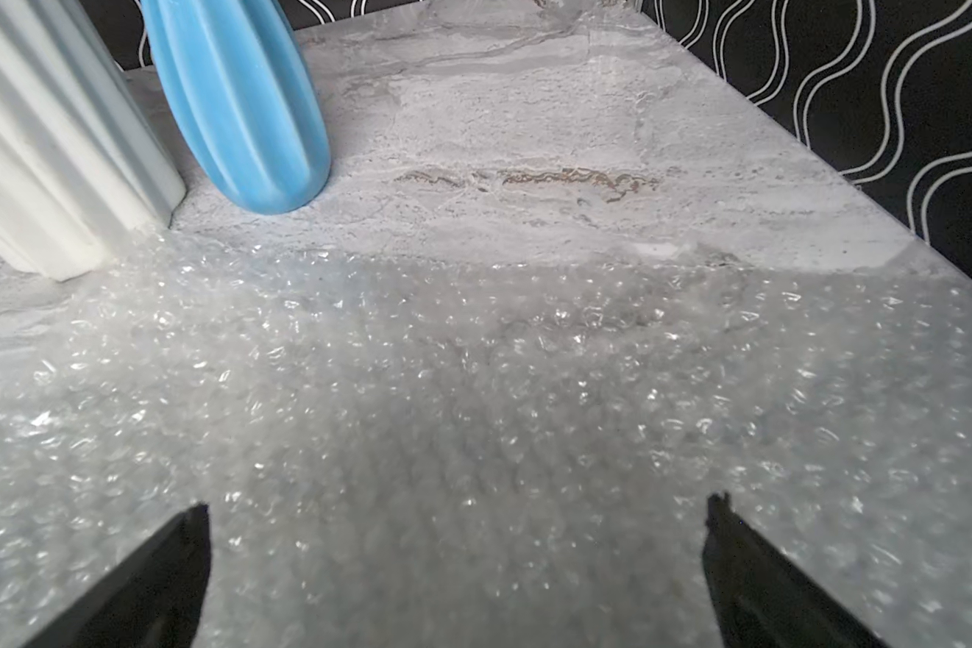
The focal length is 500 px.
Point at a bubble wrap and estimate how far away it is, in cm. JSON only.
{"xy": [452, 444], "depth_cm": 16.2}
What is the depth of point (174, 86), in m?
0.193
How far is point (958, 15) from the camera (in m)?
0.209
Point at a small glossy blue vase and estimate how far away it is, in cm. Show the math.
Pixel: (227, 58)
Opposite edges: (151, 48), (277, 3)
Size in the image = sqrt((277 - 151)^2 + (48 - 3)^2) = 134 px
Physical size ≈ 4.9 cm
Distance from the camera = focal length * physical size / size in the image = 500 * 4.9 / 134 = 18.3 cm
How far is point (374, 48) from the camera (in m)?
0.334
